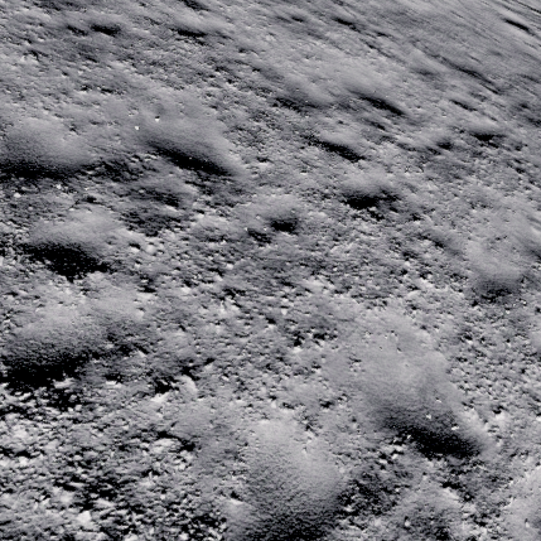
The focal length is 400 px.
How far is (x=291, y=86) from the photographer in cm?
669

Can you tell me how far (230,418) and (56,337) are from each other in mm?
1554

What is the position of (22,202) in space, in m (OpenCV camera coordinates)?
(-2.35, -0.66, 4.05)

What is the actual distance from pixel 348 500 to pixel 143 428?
1773mm

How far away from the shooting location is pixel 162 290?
394cm

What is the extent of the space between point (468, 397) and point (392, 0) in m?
11.1

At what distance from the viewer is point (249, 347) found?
3855 mm

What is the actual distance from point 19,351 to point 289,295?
238cm

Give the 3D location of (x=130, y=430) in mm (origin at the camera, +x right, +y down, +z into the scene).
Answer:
(-1044, 1207, 3213)

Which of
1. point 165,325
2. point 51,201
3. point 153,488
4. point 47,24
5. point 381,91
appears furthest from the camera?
point 381,91

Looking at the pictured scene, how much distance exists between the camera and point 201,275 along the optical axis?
13.6 ft

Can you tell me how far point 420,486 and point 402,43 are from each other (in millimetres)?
9444

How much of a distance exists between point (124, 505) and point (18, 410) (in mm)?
1017

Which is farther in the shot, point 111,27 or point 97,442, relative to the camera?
point 111,27

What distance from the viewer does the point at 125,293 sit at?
150 inches

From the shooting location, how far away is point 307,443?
11.6 ft

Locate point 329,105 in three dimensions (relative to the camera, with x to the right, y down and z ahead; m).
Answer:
(1.03, -2.82, 6.71)

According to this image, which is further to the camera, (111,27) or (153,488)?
(111,27)

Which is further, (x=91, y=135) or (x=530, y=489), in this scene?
(x=91, y=135)

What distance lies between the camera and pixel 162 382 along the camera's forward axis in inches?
136

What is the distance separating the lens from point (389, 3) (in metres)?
10.5

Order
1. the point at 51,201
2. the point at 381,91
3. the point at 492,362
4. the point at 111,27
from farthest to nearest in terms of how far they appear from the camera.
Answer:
the point at 381,91, the point at 111,27, the point at 492,362, the point at 51,201

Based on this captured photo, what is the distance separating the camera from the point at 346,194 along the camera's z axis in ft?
18.1
